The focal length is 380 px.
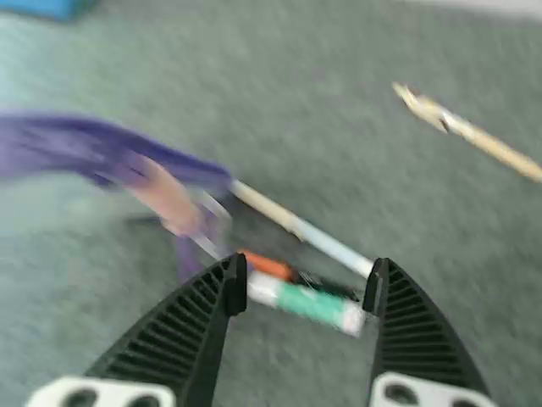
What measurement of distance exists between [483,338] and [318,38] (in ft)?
1.026

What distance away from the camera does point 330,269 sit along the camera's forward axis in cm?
28.9

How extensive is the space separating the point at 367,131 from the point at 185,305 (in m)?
0.273

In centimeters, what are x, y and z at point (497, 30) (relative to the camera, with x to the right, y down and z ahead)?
(21.3, -16.9, 37.3)

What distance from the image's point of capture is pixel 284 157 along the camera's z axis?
1.107 feet

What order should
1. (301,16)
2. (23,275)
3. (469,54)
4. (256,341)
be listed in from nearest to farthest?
1. (256,341)
2. (23,275)
3. (469,54)
4. (301,16)

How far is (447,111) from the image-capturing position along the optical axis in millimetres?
338

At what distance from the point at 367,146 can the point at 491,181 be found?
3.97 inches

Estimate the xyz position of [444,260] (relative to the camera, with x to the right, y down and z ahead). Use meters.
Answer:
(0.121, 0.041, 0.282)

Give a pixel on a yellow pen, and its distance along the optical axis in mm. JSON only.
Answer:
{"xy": [474, 136], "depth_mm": 317}

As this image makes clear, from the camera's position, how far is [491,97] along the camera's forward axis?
1.112 feet

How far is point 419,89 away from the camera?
352 millimetres

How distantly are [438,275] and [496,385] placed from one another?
0.076 m

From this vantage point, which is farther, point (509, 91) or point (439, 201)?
point (509, 91)

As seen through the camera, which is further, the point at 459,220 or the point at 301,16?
the point at 301,16

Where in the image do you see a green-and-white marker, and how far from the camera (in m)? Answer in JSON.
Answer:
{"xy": [309, 304], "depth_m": 0.262}

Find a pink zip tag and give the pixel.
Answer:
(165, 199)

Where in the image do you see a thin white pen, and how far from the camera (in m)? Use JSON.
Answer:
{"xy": [296, 228], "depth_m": 0.300}

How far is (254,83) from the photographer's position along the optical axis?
380 mm

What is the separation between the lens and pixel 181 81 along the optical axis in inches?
15.48

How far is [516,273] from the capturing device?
0.894ft
